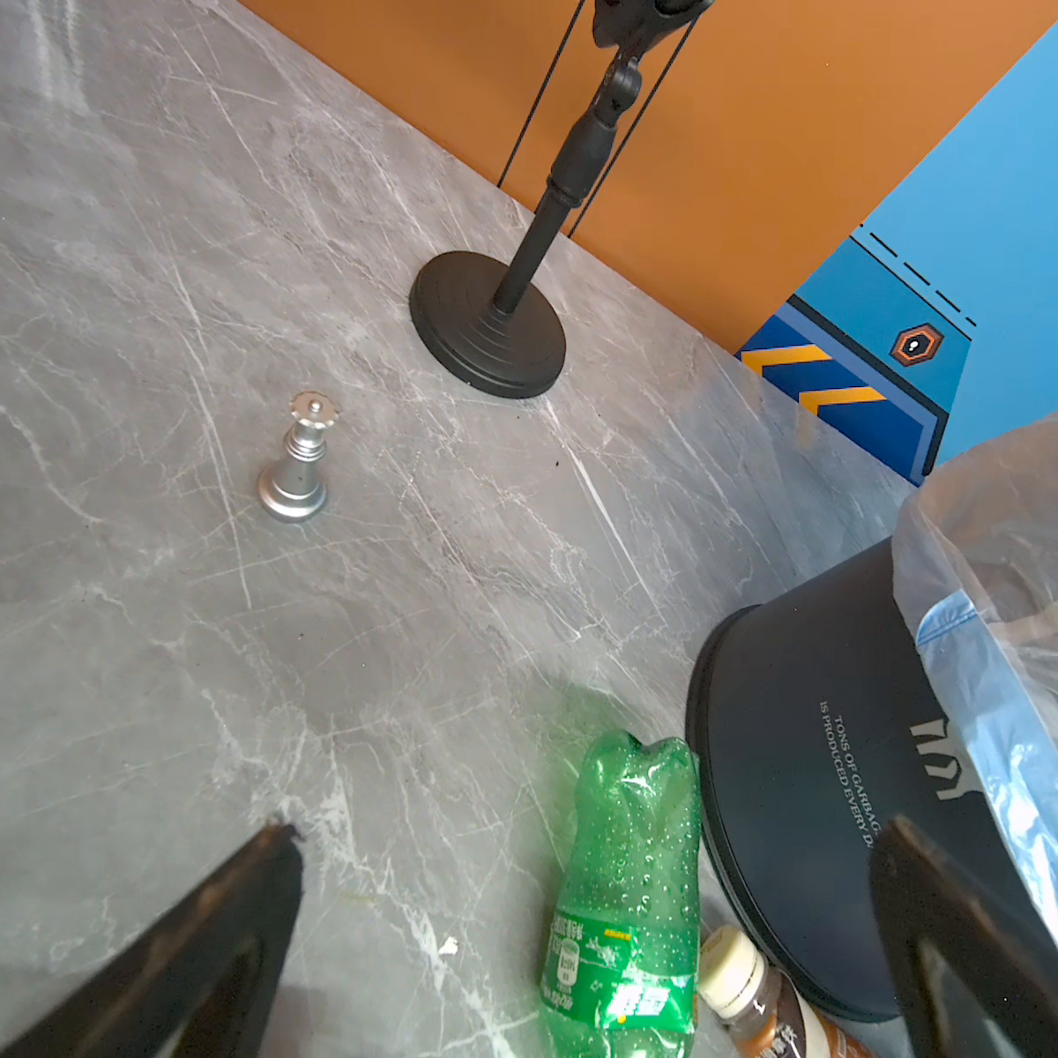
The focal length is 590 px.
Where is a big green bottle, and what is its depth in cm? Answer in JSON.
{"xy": [624, 905], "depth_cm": 23.3}
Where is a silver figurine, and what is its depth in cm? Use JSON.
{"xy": [298, 469], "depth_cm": 26.7}
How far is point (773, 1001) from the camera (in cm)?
28.1
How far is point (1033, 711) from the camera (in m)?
0.196
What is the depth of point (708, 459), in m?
0.498
